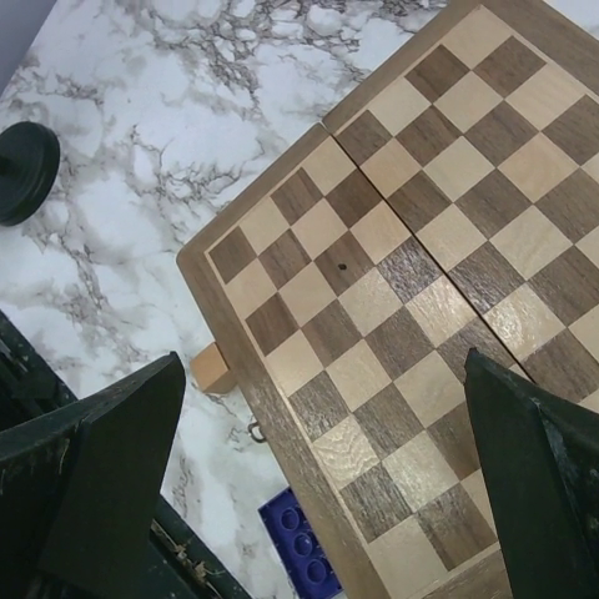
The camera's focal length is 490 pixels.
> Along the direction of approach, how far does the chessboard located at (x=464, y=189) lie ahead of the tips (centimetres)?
14.6 cm
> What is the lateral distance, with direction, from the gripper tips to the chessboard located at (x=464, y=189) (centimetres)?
right by 7.6 cm
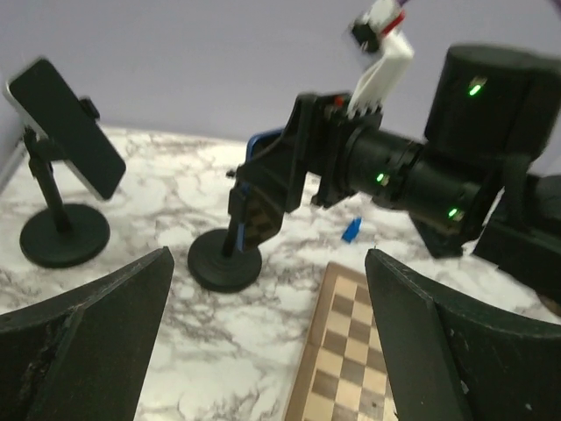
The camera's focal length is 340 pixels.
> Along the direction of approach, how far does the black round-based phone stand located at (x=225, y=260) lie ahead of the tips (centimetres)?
19.4 cm
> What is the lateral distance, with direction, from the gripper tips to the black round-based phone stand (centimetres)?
left by 7.8 cm
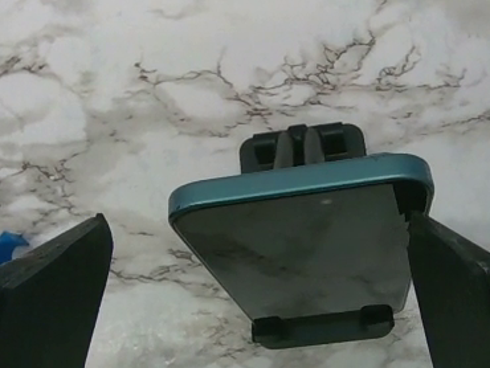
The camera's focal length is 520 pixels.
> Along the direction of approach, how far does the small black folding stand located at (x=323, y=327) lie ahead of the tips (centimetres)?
2.0 cm
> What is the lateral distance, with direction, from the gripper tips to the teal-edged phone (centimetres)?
right by 1.5 cm
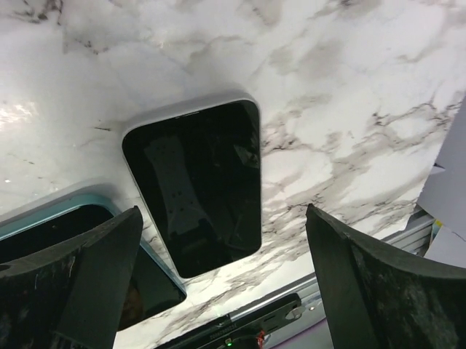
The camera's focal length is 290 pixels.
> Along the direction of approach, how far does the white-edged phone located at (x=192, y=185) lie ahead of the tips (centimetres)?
2.3 cm
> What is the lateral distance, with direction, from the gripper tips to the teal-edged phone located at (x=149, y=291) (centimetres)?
left by 5.9 cm
